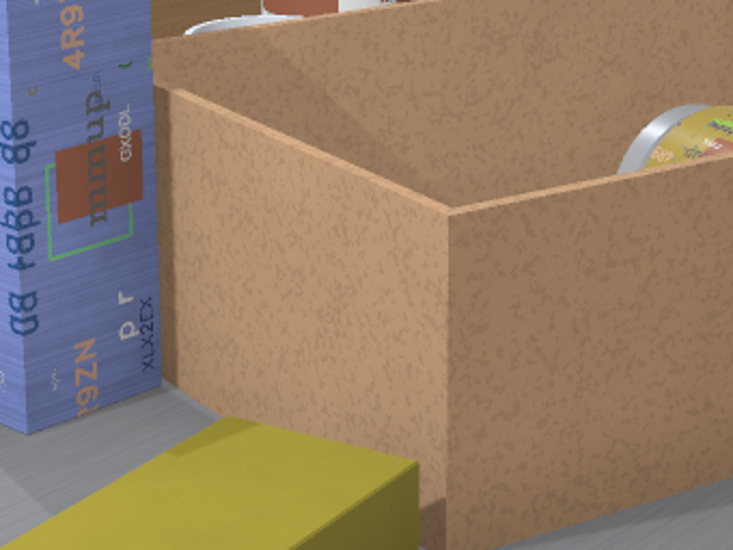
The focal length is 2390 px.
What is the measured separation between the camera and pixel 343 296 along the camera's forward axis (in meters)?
0.81

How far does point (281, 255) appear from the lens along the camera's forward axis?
847 mm

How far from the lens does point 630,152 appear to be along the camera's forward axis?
39.30 inches

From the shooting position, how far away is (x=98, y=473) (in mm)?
860

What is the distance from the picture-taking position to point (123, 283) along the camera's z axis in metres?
0.91

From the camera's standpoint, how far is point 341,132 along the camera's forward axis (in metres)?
1.03

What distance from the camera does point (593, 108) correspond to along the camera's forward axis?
43.58 inches

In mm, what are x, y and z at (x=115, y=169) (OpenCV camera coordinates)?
(-94, -40, 893)

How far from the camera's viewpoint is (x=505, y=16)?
1.06 meters

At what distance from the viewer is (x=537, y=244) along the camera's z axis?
0.78 metres
